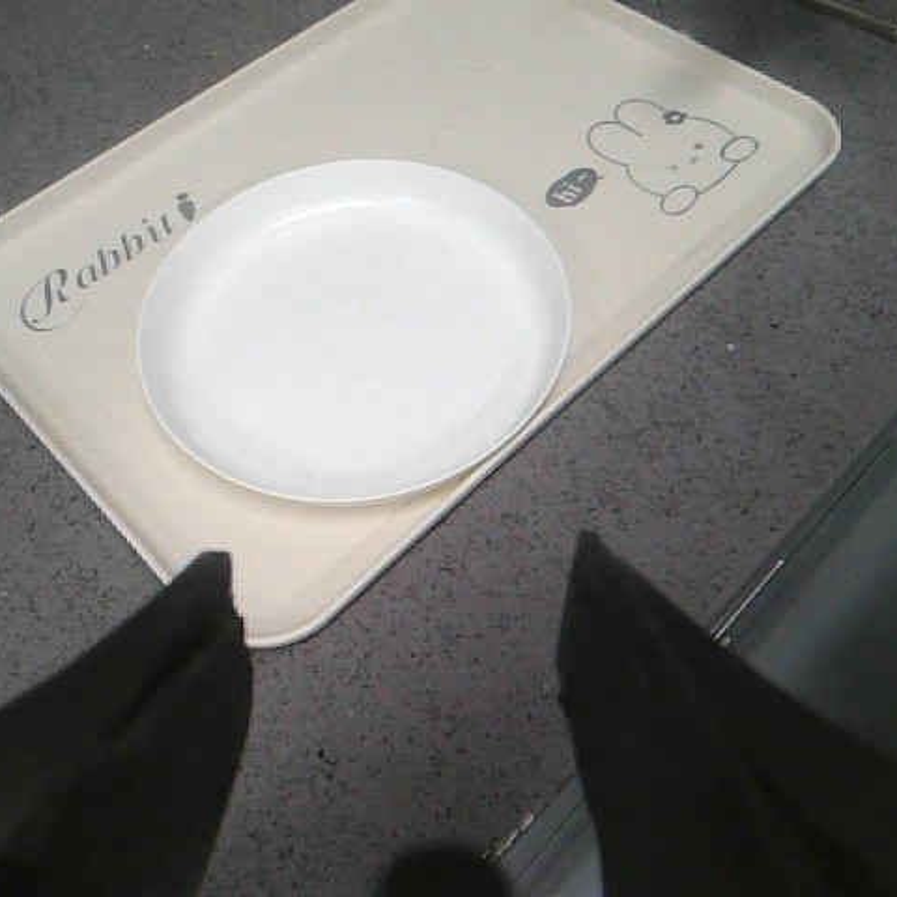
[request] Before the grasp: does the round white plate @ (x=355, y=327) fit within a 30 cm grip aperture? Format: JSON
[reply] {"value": true}
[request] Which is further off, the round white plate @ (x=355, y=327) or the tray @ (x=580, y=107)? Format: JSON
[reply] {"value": "tray"}
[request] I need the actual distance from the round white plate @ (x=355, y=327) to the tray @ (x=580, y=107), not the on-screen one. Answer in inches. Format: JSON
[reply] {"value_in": 7.1}
